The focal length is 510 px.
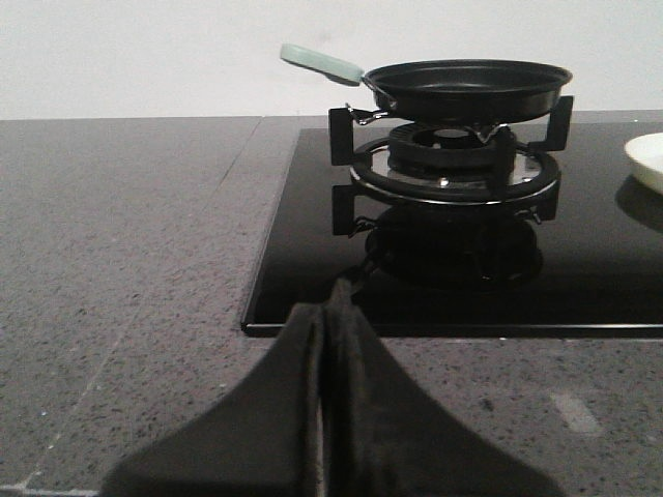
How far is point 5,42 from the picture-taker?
681 mm

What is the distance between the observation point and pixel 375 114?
0.43m

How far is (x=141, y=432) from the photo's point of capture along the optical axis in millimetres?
199

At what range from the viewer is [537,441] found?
192 mm

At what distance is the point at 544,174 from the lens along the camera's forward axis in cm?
42.7

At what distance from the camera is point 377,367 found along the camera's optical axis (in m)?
0.09

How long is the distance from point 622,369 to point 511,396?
0.06 meters

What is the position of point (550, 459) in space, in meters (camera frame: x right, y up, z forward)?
(0.079, -0.084, 0.185)

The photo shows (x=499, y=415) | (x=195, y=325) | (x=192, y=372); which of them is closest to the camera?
(x=499, y=415)

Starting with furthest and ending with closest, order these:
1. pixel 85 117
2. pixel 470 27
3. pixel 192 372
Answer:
pixel 85 117, pixel 470 27, pixel 192 372

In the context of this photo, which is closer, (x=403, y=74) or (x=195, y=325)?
(x=195, y=325)

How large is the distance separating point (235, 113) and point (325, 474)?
2.204 ft

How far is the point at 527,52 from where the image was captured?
68.0 centimetres

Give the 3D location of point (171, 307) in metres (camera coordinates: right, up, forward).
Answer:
(-0.088, -0.045, 0.279)

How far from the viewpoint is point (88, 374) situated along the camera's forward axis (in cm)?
23.1

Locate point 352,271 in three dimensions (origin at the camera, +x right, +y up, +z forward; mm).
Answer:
(12, -28, 307)

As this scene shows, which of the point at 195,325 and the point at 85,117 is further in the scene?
the point at 85,117

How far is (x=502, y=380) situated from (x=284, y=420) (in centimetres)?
17.8

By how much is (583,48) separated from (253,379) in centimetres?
73.4

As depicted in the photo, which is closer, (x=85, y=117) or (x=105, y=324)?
(x=105, y=324)

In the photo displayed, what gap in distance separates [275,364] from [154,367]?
167 mm

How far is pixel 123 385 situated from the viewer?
223mm

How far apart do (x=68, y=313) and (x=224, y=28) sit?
1.641 ft
